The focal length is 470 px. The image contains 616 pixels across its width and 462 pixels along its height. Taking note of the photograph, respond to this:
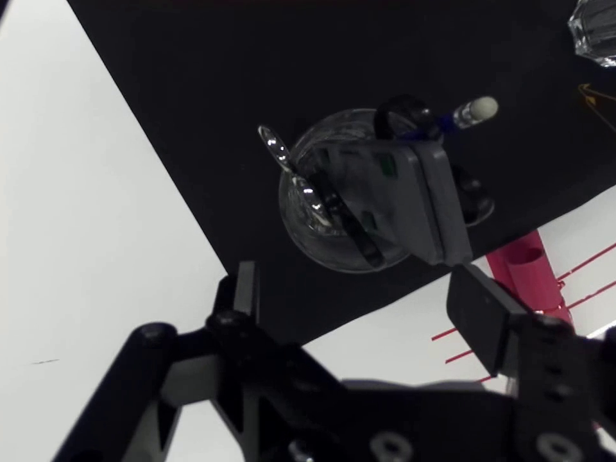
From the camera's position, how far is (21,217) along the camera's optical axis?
34.1 cm

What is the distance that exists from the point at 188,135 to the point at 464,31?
213 mm

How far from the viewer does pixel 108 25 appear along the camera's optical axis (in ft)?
1.042

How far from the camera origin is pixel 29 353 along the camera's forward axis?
363 millimetres

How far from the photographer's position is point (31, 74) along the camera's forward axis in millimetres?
321

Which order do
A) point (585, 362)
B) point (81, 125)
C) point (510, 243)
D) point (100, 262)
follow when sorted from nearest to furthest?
point (585, 362)
point (81, 125)
point (100, 262)
point (510, 243)

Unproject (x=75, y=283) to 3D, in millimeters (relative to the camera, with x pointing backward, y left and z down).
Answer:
(-356, 183, 41)

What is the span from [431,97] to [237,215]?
16.9 centimetres

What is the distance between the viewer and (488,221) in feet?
1.237

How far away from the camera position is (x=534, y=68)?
1.167 feet

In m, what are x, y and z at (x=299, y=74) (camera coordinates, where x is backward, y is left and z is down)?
(-0.337, 0.006, -0.113)

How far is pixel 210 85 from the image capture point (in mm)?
333

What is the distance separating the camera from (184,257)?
0.361 metres

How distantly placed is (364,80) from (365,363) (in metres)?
0.228

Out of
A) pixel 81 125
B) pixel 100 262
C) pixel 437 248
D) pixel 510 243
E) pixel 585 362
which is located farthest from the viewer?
pixel 510 243

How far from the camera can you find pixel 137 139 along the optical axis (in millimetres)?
338

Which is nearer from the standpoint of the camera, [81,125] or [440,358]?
[81,125]

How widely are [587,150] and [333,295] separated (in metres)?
0.225

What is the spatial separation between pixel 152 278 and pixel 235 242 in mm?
73

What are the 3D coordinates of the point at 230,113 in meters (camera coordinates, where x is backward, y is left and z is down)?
(-0.338, 0.057, -0.086)

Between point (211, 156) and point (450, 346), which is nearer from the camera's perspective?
point (211, 156)

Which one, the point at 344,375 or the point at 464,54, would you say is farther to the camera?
the point at 344,375

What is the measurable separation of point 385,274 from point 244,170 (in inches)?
5.49
